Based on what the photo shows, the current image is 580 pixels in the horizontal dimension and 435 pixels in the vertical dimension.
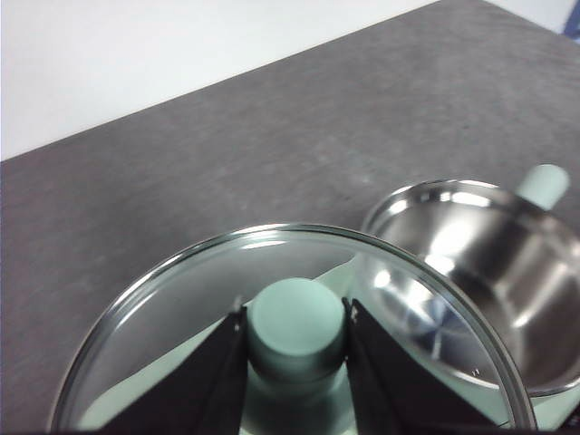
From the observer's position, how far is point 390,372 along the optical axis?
3.26 inches

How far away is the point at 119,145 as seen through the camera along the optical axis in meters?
0.527

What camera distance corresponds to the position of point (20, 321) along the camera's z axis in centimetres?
37.6

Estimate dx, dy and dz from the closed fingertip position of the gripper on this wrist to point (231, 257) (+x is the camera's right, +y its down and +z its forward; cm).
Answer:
(-3.0, -1.2, 5.9)

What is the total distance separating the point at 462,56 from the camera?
2.280 ft

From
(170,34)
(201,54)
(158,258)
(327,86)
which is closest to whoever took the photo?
(158,258)

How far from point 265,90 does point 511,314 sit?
17.86 inches

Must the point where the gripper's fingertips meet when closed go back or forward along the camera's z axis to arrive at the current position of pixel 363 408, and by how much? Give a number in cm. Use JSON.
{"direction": "back", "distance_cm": 2.2}

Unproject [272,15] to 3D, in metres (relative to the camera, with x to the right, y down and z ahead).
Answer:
(-0.036, -0.298, 0.609)

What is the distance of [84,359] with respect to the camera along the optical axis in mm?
146

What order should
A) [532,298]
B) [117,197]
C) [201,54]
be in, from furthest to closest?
1. [201,54]
2. [117,197]
3. [532,298]

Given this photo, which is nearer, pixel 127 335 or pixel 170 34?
pixel 127 335

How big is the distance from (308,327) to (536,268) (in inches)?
10.19

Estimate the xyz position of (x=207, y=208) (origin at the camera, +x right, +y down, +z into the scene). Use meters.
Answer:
(-0.102, -0.010, 0.467)

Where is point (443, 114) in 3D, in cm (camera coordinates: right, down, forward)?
(21.1, -14.9, 59.5)

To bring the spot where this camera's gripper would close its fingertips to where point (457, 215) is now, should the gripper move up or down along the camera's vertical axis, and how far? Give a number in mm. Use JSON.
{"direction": "up", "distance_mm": 32}

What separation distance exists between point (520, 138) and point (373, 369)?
1.901 ft

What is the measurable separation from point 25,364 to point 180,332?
27.1 cm

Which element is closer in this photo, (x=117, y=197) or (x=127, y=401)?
(x=127, y=401)

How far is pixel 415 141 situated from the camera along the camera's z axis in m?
0.556

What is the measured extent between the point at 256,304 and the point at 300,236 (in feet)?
0.252

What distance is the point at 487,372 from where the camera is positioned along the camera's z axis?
0.150 m

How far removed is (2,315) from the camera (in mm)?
378

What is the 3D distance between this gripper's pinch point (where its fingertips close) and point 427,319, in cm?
6.8

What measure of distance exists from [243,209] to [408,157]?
228 mm

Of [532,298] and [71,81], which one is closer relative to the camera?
[532,298]

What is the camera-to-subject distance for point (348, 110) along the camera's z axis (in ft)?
1.945
